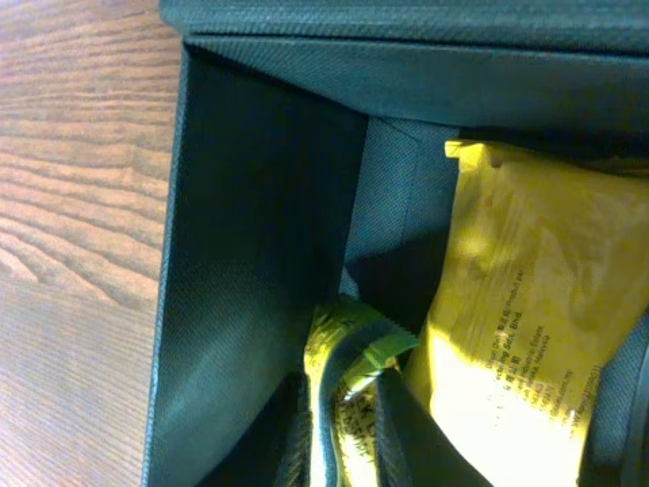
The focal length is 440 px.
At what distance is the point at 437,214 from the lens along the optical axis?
0.445 feet

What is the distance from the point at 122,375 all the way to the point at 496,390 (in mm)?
199

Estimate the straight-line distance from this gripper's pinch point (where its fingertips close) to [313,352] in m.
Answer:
0.022

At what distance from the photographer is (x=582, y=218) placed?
0.292ft

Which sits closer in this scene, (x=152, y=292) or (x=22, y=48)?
(x=152, y=292)

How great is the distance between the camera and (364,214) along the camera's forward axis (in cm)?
14.8

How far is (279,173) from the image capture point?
0.108 metres

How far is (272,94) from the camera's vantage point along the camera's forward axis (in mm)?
99

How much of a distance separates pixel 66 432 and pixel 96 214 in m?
0.138

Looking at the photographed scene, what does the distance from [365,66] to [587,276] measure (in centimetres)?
6.2

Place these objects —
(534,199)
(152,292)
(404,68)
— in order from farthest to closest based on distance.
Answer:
(152,292), (534,199), (404,68)

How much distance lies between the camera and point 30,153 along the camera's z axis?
0.856 ft

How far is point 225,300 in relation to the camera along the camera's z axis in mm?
102

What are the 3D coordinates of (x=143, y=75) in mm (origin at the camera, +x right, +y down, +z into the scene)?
(-83, -78, 204)

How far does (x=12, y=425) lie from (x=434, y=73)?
36.1cm

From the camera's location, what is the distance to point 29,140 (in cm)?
26.0

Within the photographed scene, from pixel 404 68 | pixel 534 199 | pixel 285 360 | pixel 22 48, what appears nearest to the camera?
pixel 404 68

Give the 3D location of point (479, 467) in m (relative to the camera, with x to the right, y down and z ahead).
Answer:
(0.038, 0.055, 0.107)

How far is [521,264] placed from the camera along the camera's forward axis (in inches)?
3.76

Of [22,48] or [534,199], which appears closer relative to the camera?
[534,199]

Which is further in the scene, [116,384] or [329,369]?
[116,384]

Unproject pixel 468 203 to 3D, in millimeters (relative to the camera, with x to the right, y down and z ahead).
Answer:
(35, -10, 106)

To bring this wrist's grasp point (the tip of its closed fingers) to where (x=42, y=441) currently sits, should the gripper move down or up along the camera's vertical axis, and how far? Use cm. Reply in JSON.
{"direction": "down", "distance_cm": 9.2}

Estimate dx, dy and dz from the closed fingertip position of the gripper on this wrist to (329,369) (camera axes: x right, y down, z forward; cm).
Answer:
(-0.1, -0.5, 0.8)

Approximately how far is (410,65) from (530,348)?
6.7cm

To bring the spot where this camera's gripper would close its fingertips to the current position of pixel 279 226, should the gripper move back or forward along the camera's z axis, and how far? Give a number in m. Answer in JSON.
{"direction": "forward", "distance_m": 0.019}

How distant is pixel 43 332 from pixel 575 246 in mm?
292
